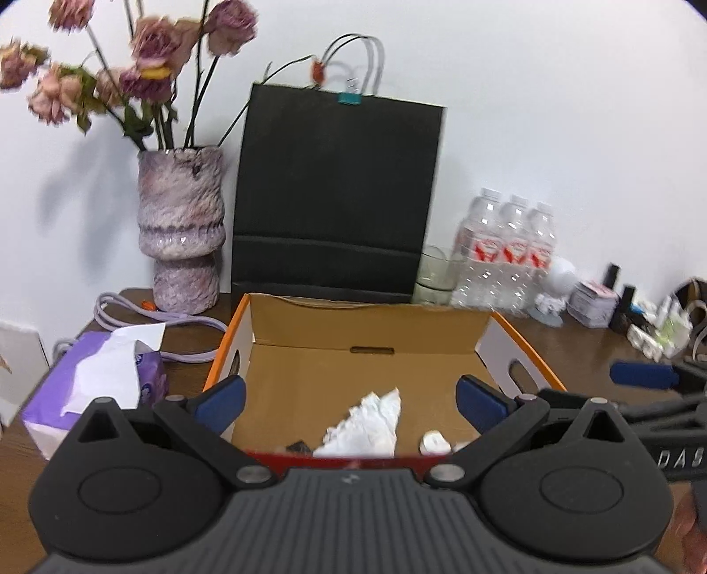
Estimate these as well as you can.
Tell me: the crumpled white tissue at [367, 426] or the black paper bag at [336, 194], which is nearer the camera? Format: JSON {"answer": "crumpled white tissue"}
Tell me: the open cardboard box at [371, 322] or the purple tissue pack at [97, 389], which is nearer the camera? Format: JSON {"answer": "purple tissue pack"}
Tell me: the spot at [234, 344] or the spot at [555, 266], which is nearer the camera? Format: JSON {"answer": "spot at [234, 344]"}
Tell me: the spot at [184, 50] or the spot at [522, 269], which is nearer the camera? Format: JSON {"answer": "spot at [184, 50]"}
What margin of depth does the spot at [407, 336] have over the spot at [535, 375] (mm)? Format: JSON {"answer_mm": 104}
